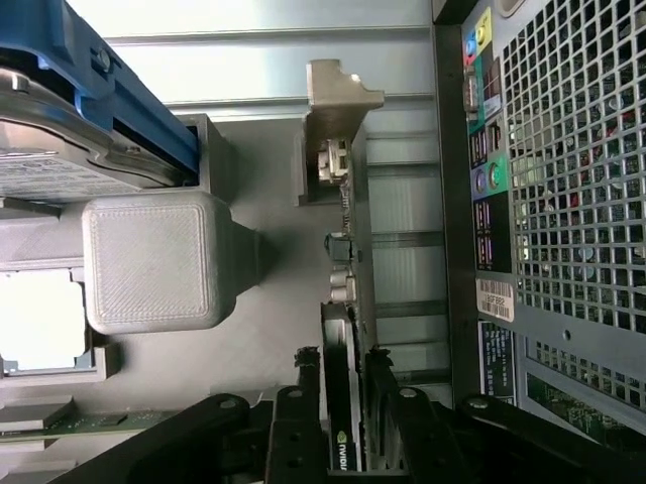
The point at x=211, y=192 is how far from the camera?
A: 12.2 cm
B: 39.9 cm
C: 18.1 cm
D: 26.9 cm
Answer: C
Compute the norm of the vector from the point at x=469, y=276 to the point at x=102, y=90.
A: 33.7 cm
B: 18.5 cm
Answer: B
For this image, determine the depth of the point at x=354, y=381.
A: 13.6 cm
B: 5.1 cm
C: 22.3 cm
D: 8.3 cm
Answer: A
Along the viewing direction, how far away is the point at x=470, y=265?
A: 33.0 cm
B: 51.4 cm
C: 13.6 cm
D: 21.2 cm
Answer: D
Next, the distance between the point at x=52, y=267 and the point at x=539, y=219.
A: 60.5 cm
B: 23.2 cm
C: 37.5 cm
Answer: B
